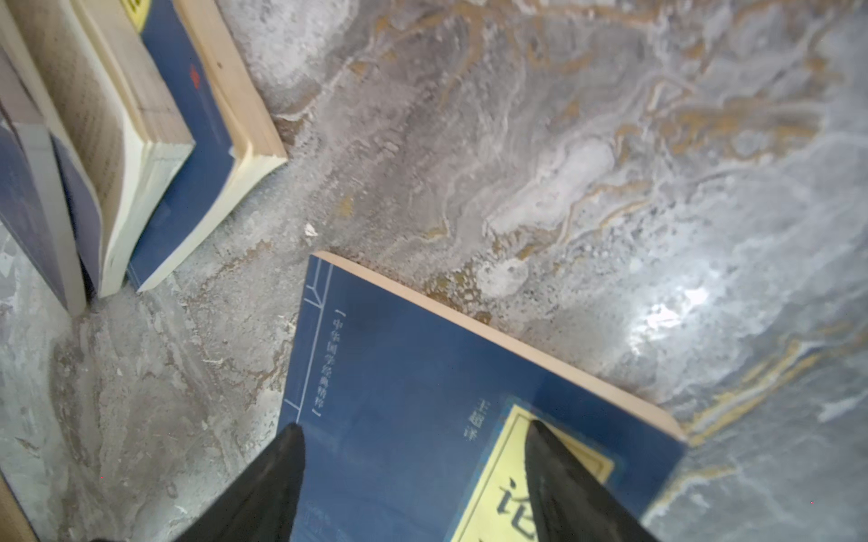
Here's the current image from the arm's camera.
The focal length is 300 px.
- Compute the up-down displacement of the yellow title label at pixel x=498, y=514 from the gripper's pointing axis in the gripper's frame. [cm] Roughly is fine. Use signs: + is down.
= 4
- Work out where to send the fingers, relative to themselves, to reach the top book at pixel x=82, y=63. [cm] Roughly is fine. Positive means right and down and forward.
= -14, -10, 9
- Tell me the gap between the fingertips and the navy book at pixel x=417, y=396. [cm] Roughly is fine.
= 2
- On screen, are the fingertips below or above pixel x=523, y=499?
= above
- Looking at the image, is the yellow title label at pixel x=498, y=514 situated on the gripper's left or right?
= right
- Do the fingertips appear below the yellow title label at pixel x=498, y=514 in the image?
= no
